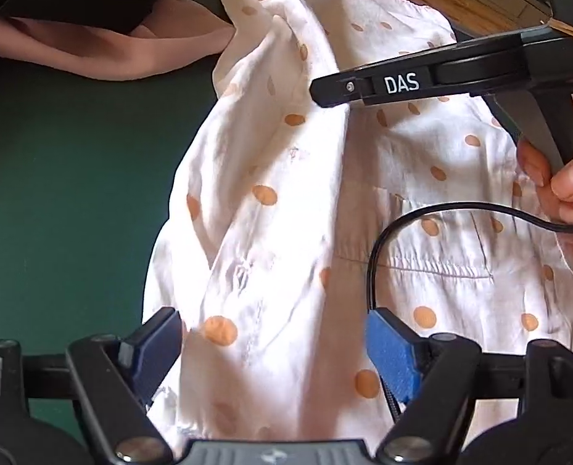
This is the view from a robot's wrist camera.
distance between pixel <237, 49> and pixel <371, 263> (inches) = 6.7
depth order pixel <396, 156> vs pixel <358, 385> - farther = pixel <396, 156>
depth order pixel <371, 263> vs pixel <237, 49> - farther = pixel <237, 49>
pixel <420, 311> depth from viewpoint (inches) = 8.9
